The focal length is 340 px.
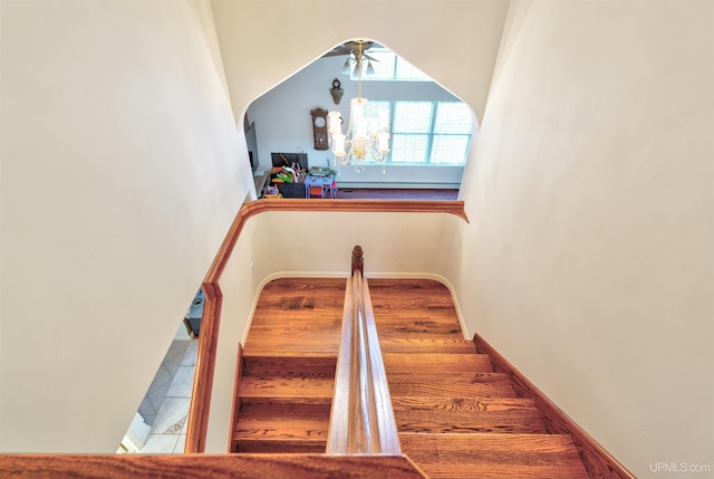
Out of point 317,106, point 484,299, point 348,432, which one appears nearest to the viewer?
point 348,432

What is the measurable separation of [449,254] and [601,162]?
7.96 ft

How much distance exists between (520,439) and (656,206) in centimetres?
104

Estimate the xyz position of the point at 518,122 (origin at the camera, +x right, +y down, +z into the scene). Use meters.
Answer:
(0.97, -0.70, 2.05)

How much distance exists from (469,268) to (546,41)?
1.82 m

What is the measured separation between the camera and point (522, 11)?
203cm

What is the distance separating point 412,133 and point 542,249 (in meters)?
5.57

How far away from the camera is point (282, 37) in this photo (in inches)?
96.8

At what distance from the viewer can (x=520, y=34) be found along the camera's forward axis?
6.72 ft

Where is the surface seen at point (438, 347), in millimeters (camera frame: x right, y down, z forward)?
(632, 834, 2641)

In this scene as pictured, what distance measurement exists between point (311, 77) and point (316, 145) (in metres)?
1.22

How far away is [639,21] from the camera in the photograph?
3.67 feet

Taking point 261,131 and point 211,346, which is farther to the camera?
point 261,131

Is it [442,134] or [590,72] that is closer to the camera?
[590,72]

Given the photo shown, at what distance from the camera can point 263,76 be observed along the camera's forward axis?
2600mm

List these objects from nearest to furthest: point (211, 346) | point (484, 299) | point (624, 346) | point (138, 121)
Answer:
1. point (624, 346)
2. point (138, 121)
3. point (211, 346)
4. point (484, 299)

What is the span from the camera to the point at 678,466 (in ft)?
3.26

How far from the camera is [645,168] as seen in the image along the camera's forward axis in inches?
42.9

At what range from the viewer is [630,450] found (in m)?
1.18

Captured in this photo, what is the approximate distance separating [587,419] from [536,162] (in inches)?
47.5

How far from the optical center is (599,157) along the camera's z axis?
51.2 inches

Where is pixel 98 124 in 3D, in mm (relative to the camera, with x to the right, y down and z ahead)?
(-923, -411, 1225)

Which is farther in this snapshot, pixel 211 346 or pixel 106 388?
pixel 211 346
